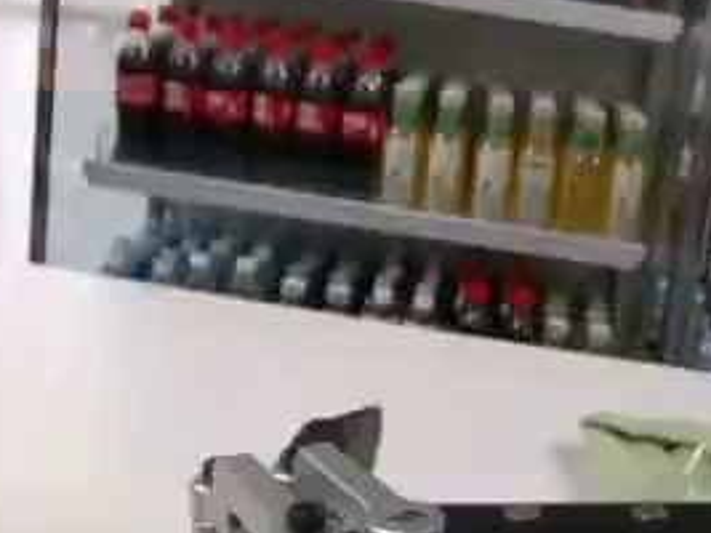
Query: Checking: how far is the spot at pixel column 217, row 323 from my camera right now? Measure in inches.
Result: ~26.4 in.
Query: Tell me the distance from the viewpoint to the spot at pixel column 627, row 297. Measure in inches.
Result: ~54.6 in.
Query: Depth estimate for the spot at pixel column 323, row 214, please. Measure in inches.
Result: ~55.3 in.
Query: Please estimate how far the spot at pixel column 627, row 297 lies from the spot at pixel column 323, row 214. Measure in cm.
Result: ~50.4 cm.
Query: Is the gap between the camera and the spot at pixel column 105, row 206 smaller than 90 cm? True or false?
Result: False.
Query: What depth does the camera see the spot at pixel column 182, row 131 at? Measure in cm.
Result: ~144.3 cm.
